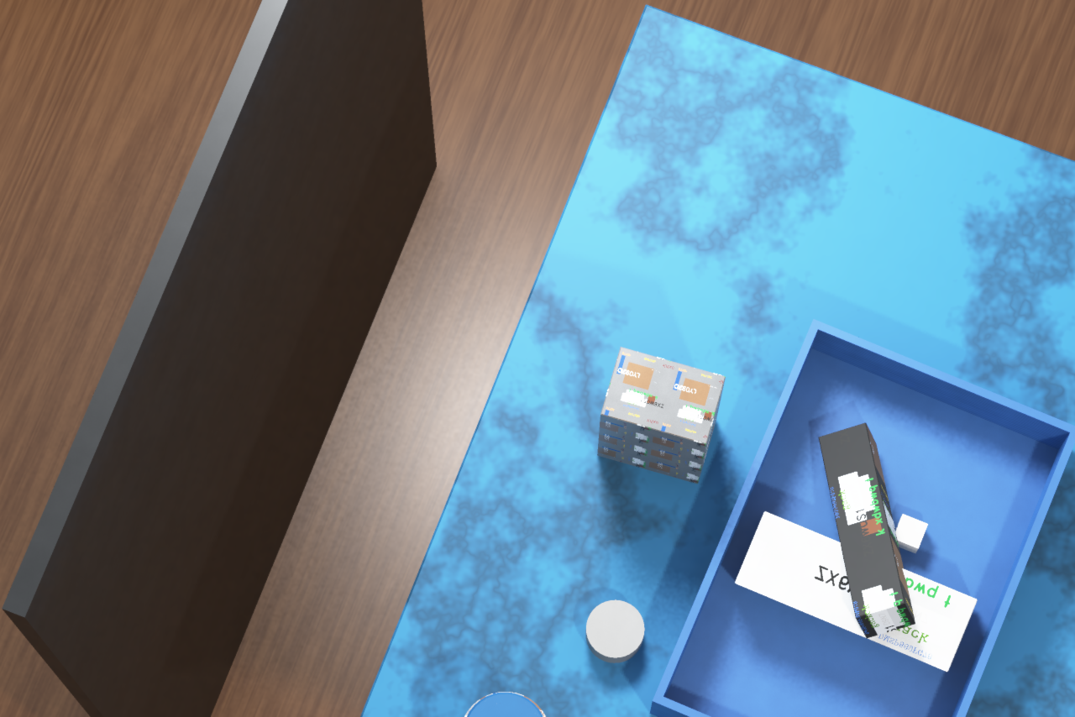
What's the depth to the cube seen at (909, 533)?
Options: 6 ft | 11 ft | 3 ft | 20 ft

11 ft

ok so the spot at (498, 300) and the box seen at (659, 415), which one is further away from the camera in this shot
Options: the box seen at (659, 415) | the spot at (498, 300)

the spot at (498, 300)

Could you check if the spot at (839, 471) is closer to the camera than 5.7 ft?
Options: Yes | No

No

